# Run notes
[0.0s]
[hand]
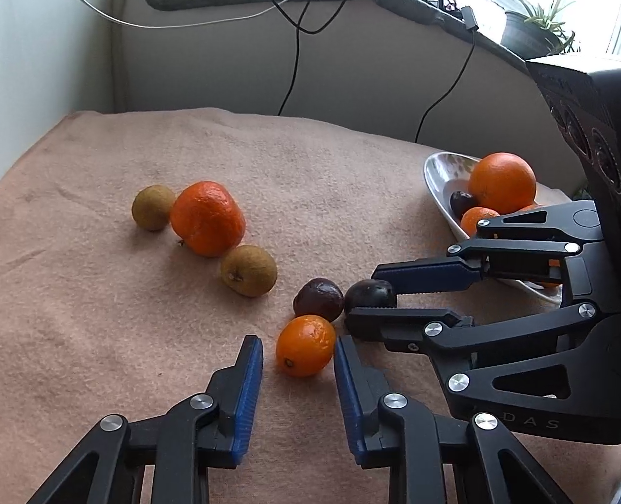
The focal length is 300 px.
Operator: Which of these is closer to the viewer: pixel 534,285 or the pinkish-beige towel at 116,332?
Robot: pinkish-beige towel at 116,332
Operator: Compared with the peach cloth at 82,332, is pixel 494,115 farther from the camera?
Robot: Yes.
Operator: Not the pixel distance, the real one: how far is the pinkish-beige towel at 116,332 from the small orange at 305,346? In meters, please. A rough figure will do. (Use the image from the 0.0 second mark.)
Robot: 0.09
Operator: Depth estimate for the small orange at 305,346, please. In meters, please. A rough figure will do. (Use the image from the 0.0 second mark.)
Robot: 0.12
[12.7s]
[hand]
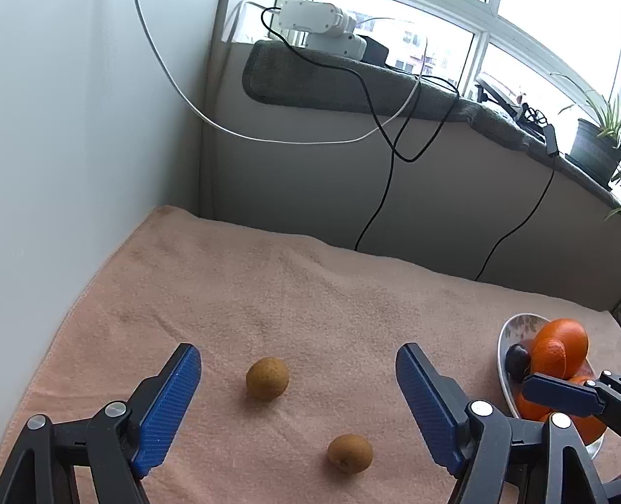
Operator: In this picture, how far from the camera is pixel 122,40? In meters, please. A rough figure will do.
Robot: 0.15
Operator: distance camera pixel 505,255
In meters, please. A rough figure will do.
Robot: 0.48
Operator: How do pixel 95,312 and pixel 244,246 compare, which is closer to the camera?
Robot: pixel 95,312
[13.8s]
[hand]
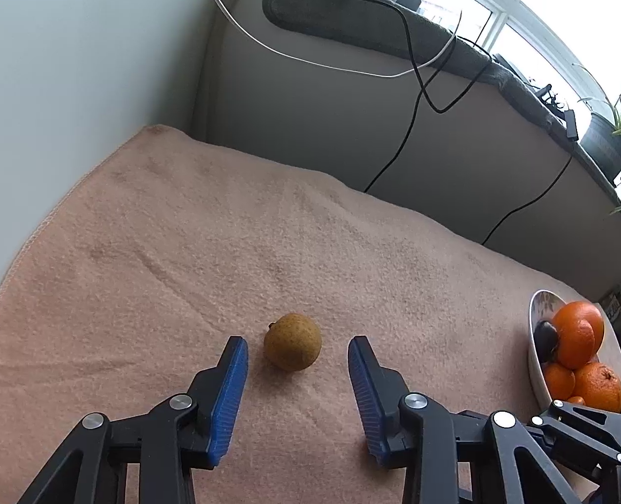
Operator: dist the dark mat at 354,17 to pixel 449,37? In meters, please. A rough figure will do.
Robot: 0.12
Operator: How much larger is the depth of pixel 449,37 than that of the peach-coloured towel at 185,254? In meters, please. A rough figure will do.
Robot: 0.11
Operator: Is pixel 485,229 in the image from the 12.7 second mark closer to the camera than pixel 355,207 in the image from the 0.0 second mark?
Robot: No.
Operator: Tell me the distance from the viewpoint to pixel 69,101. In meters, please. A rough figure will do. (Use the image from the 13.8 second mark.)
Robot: 0.12
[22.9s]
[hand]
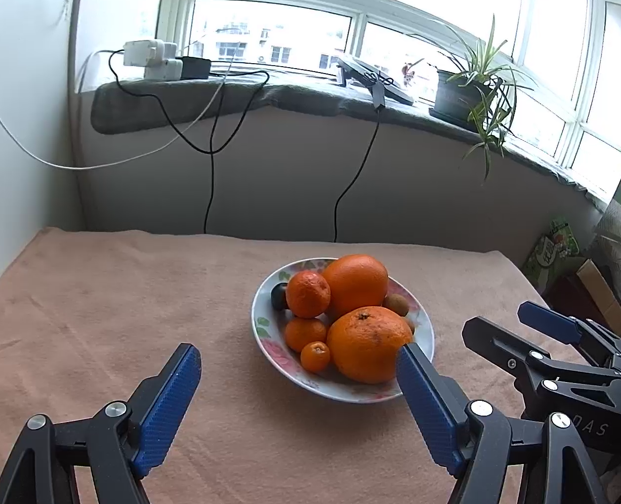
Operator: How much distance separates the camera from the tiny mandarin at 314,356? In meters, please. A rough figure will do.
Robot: 0.23
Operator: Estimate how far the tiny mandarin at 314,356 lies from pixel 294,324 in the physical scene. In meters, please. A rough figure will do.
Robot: 0.04
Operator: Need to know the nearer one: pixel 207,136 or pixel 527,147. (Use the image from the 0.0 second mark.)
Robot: pixel 207,136
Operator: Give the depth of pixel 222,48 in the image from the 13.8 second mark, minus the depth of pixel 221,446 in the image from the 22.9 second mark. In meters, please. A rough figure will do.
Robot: 0.12
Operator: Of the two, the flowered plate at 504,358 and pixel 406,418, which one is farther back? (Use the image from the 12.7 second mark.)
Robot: flowered plate at 504,358
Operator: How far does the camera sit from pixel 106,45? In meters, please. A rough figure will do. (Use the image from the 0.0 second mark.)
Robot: 0.28
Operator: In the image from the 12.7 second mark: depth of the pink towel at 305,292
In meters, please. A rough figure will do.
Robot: 0.26
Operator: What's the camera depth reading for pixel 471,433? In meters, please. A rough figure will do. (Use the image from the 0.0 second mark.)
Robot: 0.06
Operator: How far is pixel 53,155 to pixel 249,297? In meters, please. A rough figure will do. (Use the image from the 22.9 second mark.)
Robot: 0.41
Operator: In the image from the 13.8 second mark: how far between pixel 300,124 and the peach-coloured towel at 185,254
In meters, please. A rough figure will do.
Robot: 0.27
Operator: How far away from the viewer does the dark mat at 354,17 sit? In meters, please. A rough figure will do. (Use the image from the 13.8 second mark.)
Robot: 0.27
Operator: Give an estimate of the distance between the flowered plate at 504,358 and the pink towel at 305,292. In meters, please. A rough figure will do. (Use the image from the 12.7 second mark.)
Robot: 0.19
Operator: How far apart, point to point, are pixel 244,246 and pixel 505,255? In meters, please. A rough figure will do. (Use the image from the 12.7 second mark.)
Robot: 0.46
